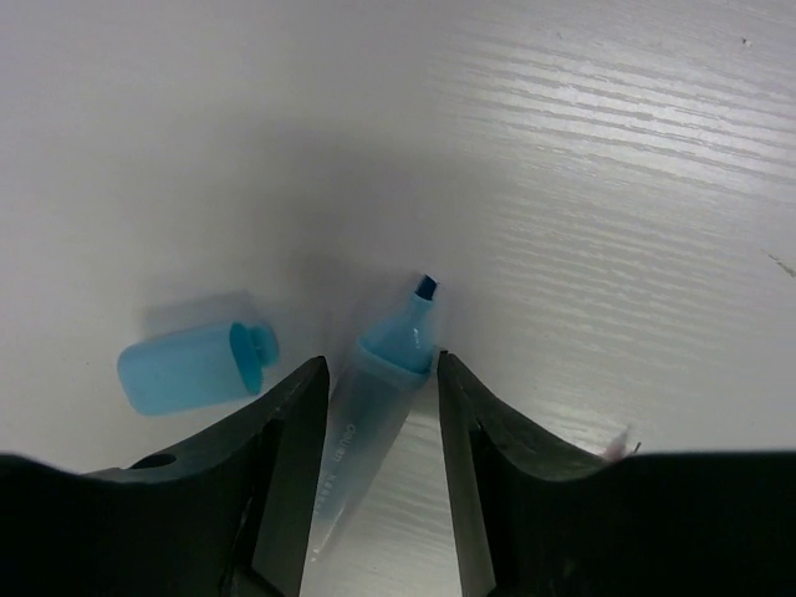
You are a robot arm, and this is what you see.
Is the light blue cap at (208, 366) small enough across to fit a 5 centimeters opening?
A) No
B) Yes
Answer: B
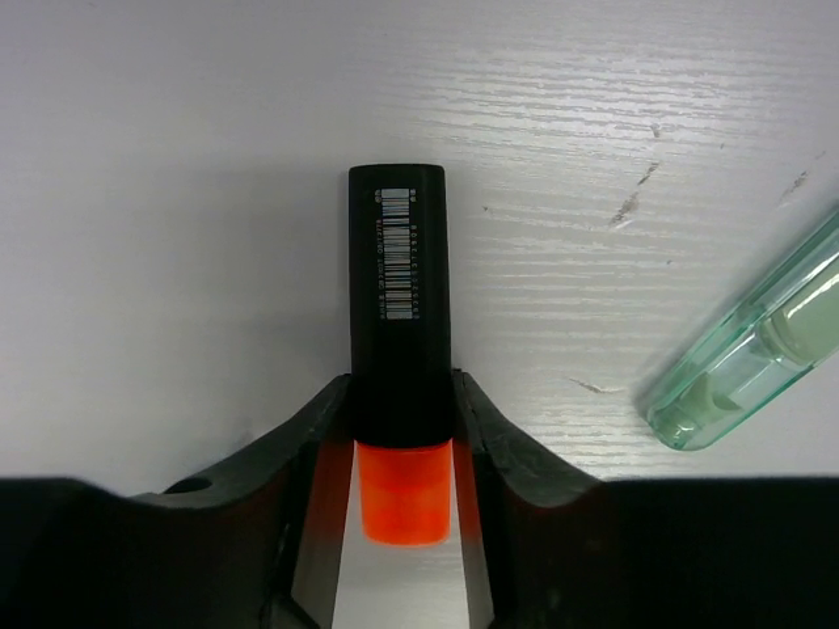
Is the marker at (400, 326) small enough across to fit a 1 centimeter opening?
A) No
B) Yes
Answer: A
